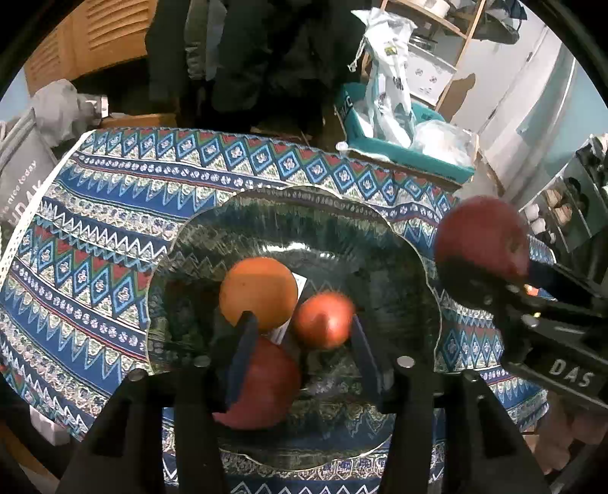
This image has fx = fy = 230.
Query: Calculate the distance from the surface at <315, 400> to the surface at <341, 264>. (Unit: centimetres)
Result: 13 cm
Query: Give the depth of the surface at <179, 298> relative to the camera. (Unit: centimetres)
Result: 19 cm
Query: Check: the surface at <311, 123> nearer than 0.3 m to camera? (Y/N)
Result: N
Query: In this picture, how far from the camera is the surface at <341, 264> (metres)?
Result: 0.23 m
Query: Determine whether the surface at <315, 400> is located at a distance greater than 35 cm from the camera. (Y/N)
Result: N
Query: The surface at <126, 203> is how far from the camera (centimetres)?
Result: 22 cm
